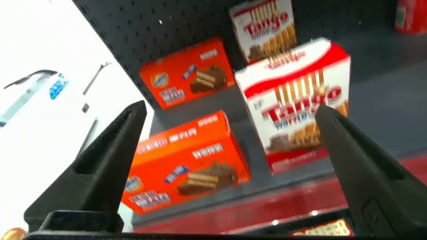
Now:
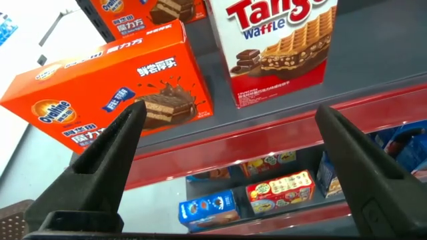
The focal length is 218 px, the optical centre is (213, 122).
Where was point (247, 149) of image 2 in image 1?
[283, 211]
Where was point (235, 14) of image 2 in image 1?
[267, 114]
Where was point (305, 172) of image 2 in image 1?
[342, 220]
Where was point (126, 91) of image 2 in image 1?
[182, 168]
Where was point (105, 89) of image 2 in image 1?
[167, 167]
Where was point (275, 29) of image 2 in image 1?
[299, 120]
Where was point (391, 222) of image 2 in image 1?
on the gripper
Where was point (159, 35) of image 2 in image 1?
[209, 127]
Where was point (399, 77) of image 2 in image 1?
[415, 146]
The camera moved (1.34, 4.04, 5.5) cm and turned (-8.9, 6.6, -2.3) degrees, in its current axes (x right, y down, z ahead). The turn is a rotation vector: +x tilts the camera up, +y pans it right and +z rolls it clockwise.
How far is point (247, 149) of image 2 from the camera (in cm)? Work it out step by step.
Same point in image 1: (283, 211)
Lens distortion: small
Without the rotation = (283, 211) rotated by (8.9, -6.6, 2.3) degrees = (251, 174)
Disparity in y = 174 - 149 = 25 px
Pixels from centre = 174 - 122 = 52 px
Depth = (focal length * move down - pixels from centre * move ahead) / disparity = (218 * 4.04 - 52 * 5.5) / 25 = (880.72 - 286) / 25 = 594.72 / 25 = 23.8 cm
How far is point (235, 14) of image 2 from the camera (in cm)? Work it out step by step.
Same point in image 1: (267, 114)
Lens distortion: small
Without the rotation = (267, 114) rotated by (8.9, -6.6, 2.3) degrees = (243, 82)
Disparity in y = 82 - 14 = 68 px
Pixels from centre = 82 - 122 = -40 px
Depth = (focal length * move down - pixels from centre * move ahead) / disparity = (218 * 4.04 - (-40) * 5.5) / 68 = (880.72 - (-220)) / 68 = 1100.72 / 68 = 16.2 cm
